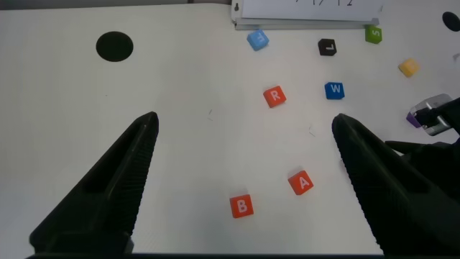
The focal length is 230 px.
Operator: What would you say the width of the block at (240, 202) is (cm)? Tell me briefly.
Robot: I'd say 3.0 cm.
Operator: What's the camera's distance to the block at (240, 202) (cm)? Tell me briefly.
Robot: 34.9 cm from the camera.
Operator: the depth at the yellow tile at (410, 67) (cm)? Tell me briefly.
Robot: It's roughly 49.5 cm from the lens.
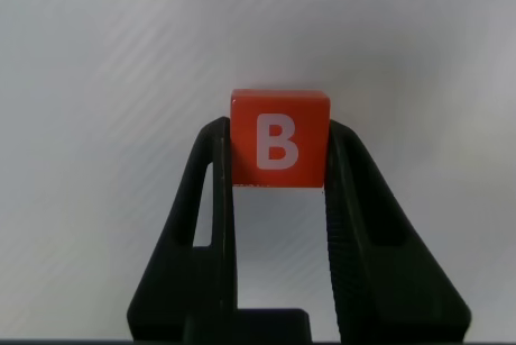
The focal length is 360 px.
Operator: What's the camera's distance to the block at (278, 117) (cm)? Tell me briefly.
Robot: 11.1 cm from the camera.
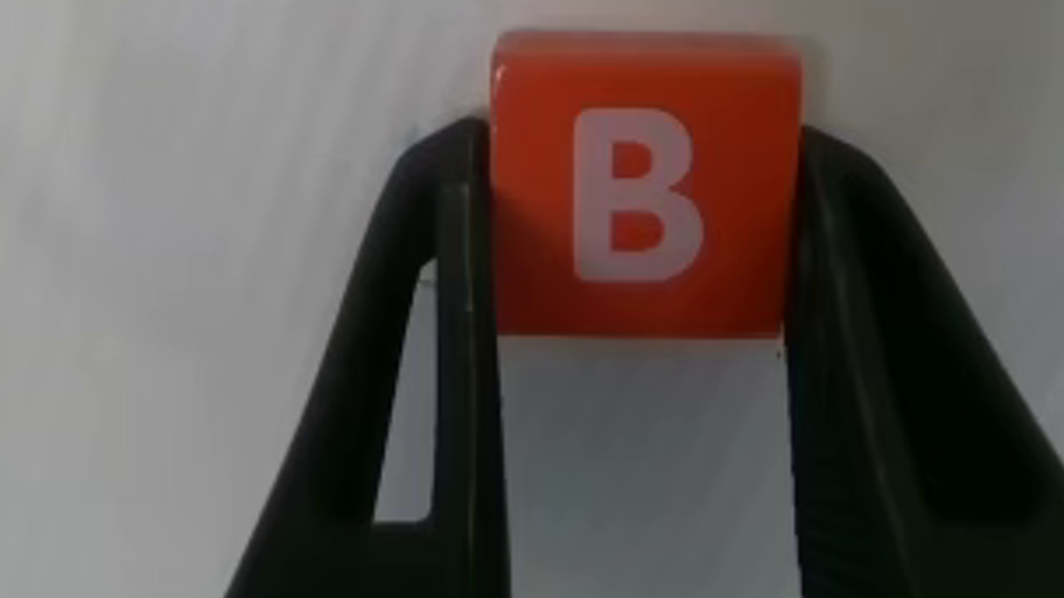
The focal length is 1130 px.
Operator: What's the camera's distance to the block at (642, 120) (cm)? Tell me briefly.
Robot: 11.0 cm from the camera.
